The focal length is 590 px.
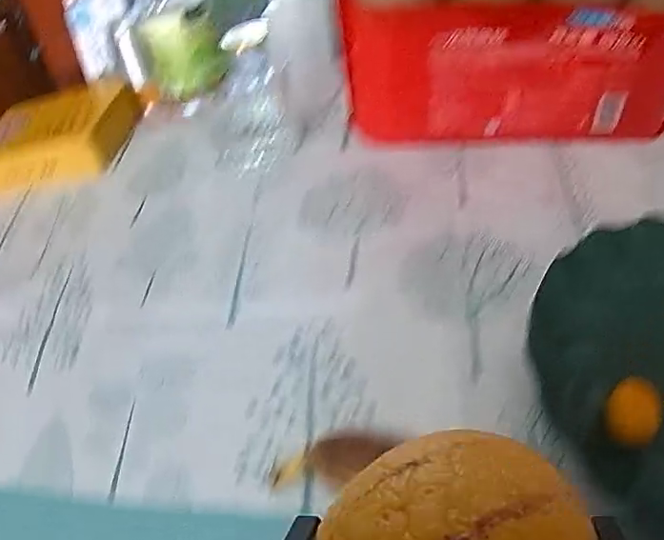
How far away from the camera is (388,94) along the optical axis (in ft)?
1.507

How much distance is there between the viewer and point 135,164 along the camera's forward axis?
22.12 inches

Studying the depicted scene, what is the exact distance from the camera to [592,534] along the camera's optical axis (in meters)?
0.087

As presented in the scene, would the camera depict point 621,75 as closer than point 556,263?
No

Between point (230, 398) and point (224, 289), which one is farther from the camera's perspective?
point (224, 289)

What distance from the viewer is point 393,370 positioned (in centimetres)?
35.9

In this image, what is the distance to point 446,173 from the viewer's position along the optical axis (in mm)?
475

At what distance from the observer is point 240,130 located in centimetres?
51.9

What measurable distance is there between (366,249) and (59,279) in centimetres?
26.6

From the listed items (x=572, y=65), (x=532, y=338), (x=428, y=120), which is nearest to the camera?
(x=532, y=338)

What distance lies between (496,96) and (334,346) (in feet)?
0.796

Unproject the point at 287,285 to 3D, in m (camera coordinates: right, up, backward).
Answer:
(-0.032, -0.010, -0.419)

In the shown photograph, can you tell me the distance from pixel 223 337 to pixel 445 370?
0.153 meters

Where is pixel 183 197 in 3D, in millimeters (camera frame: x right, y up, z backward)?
(-133, 67, -509)

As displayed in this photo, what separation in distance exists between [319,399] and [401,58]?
0.842 feet

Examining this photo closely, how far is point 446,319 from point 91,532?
0.880ft

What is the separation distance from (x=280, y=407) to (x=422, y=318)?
109mm

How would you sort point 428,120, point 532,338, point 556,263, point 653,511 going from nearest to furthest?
point 653,511 < point 532,338 < point 556,263 < point 428,120

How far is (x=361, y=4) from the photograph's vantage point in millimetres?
396

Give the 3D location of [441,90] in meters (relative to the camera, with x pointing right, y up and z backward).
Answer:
(0.082, 0.146, -0.449)

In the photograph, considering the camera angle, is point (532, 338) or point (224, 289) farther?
point (224, 289)

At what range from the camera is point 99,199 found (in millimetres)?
534

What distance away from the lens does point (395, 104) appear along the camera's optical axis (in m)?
0.467
